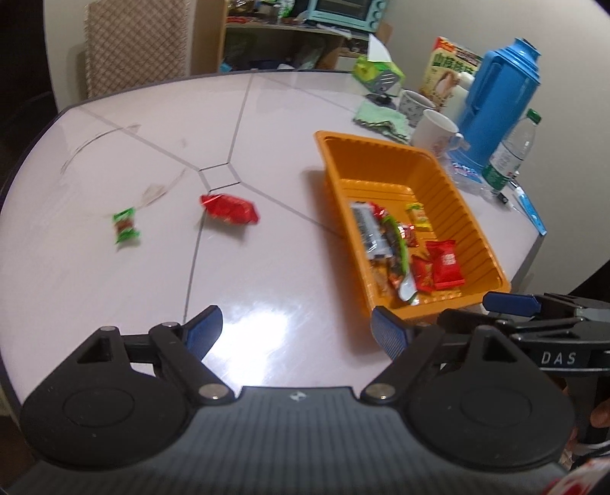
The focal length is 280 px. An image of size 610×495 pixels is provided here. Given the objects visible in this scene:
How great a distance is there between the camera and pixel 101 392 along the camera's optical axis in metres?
0.049

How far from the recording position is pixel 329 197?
0.399 m

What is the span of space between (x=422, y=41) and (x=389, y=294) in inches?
53.30

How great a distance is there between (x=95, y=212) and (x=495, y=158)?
0.699 meters

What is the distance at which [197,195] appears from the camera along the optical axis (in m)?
0.350

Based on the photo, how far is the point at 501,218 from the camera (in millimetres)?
497

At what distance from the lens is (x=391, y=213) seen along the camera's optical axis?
407 mm

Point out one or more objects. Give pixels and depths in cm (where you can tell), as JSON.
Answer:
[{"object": "blue thermos", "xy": [500, 95], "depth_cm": 42.9}, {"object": "tissue box", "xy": [378, 72], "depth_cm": 66.7}, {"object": "green cloth", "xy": [381, 118], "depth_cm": 55.9}, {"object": "water bottle", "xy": [511, 152]}, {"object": "small green candy", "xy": [125, 225], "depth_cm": 28.0}, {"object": "red packet", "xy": [231, 208], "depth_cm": 31.1}]

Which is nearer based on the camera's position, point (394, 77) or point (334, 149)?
point (334, 149)

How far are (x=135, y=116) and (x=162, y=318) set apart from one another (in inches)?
15.61

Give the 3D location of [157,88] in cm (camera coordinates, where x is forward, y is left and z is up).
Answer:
(50.8, 31.1, 33.8)

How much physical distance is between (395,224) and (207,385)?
1.037ft

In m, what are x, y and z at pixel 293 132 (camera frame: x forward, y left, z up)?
(0.486, 0.007, 0.196)

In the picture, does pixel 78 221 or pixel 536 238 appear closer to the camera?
pixel 78 221

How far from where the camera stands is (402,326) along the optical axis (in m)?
0.102

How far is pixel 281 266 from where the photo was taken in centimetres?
31.6

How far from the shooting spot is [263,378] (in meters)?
0.239

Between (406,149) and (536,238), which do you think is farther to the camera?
(536,238)
